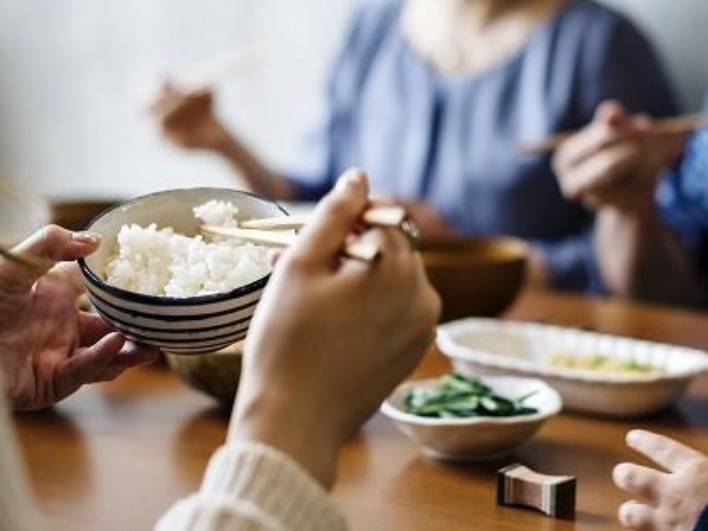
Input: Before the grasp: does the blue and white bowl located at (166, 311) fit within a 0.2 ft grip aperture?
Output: No
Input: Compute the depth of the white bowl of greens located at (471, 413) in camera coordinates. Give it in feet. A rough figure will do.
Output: 4
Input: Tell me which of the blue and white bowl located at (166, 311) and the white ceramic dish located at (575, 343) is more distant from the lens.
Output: white ceramic dish
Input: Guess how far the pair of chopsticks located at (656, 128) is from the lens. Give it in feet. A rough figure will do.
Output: 6
